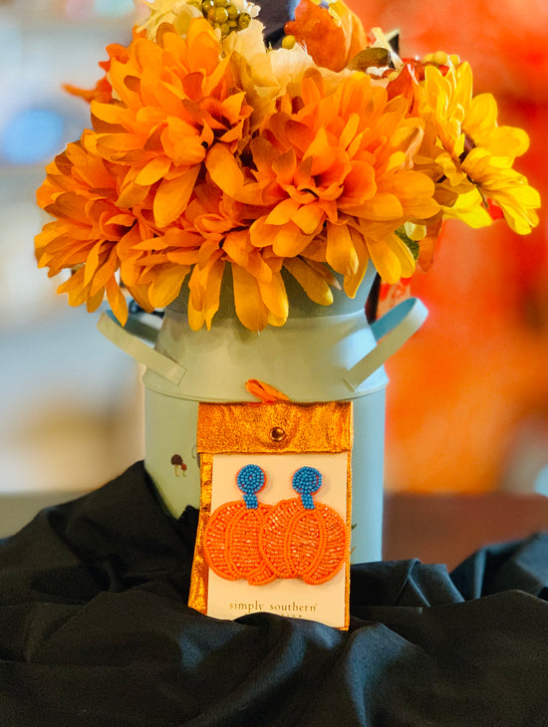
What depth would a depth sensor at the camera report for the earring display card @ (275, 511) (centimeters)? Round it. 71 centimetres
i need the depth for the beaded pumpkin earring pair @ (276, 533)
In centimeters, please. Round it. 70 centimetres
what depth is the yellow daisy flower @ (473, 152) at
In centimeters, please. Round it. 69 centimetres
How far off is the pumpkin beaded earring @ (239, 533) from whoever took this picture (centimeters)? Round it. 71 centimetres
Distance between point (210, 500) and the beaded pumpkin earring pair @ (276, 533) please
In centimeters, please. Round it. 5 centimetres
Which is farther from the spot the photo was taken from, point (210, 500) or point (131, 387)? Point (131, 387)
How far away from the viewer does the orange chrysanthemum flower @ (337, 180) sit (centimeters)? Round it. 65 centimetres
